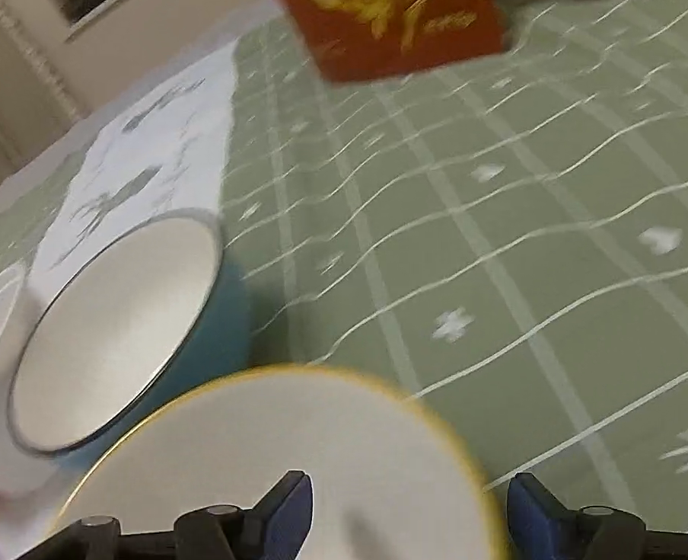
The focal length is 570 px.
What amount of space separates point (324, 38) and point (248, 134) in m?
0.114

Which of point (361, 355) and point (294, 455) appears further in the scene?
point (361, 355)

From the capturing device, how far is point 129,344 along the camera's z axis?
0.293 m

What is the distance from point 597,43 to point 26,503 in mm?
480

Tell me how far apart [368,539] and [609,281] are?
0.135 meters

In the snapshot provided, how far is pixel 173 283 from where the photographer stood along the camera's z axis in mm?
285

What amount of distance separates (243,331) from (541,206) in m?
0.147

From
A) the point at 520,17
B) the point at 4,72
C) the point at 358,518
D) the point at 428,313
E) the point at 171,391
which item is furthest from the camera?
the point at 4,72

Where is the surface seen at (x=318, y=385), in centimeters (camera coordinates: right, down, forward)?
(-0.7, 2.9, 15.8)

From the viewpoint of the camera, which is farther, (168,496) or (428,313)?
(428,313)

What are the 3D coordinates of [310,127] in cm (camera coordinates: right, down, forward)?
(-2.9, -12.7, 46.2)

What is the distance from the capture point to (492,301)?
8.60 inches

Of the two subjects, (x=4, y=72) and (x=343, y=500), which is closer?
(x=343, y=500)

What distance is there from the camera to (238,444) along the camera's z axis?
0.543ft

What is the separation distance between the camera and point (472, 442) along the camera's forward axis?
0.593 ft

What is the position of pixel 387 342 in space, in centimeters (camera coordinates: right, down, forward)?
(1.8, 2.6, 23.7)

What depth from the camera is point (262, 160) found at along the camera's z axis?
45.3 centimetres

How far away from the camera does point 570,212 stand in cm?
24.2

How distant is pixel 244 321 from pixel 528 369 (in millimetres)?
120

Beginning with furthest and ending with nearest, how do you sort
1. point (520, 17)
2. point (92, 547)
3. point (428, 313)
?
point (520, 17) → point (428, 313) → point (92, 547)

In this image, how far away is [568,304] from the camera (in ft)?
0.658

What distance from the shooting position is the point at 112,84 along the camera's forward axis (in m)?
2.039
